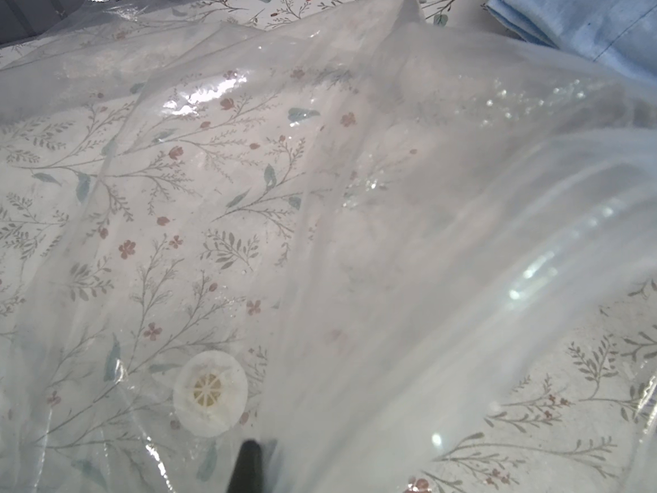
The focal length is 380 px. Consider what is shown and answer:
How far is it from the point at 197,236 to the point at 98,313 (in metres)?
0.102

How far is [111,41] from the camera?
42.4 cm

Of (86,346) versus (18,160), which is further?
(18,160)

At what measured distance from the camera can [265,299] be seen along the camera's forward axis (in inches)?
11.65

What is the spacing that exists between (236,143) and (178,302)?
15.8cm

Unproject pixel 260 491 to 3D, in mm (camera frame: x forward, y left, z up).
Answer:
(74, 14, -45)

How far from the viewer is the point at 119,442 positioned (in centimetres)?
24.8

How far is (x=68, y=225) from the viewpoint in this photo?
322 mm

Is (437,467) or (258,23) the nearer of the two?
(437,467)

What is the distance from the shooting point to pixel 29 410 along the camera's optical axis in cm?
25.2

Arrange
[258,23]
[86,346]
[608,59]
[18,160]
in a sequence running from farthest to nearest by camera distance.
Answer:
1. [258,23]
2. [18,160]
3. [608,59]
4. [86,346]

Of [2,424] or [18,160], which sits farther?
[18,160]

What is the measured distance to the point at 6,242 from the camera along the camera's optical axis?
0.313 metres

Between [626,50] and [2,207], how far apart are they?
21.39 inches

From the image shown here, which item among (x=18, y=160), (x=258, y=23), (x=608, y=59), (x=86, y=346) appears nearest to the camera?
(x=86, y=346)

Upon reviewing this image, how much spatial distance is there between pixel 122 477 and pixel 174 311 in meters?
0.112

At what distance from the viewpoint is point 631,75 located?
31.1 cm

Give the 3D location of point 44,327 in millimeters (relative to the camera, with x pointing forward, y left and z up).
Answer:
(280, 237, -64)

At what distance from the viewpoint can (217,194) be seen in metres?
0.337

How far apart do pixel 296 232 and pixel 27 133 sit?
13.11 inches

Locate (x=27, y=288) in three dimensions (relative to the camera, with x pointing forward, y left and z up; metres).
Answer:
(0.294, 0.267, -0.035)

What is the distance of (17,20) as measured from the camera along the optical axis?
445 mm

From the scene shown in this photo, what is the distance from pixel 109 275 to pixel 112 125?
169mm
